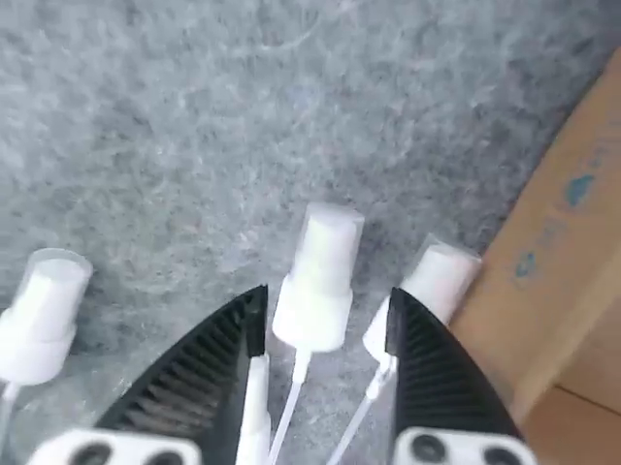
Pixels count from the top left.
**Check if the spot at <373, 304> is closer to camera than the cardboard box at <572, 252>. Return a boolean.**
false

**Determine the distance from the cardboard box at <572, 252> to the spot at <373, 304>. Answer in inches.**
2.6 inches

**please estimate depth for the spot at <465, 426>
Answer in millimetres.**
81 millimetres

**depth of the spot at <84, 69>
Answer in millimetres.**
133 millimetres

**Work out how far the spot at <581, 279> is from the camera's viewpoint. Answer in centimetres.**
9.4 centimetres

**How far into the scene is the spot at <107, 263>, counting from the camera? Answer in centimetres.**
15.1 centimetres

